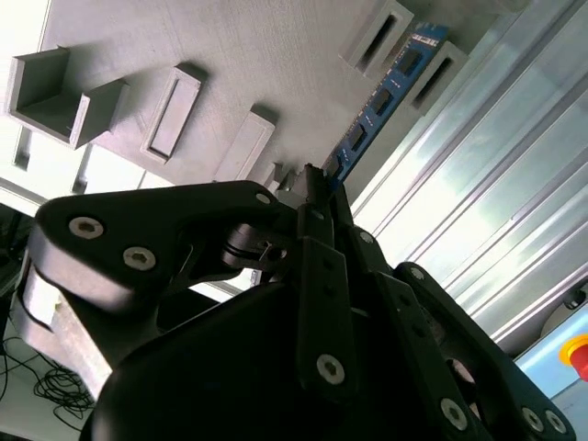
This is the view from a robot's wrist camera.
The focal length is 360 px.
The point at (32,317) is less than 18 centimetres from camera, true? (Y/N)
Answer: Y.
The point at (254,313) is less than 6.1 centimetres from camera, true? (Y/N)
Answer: N.
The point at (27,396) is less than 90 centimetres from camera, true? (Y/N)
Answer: N.
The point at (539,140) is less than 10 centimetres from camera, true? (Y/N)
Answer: N.
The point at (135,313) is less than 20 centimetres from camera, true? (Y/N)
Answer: Y.
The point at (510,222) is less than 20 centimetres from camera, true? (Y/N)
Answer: N.
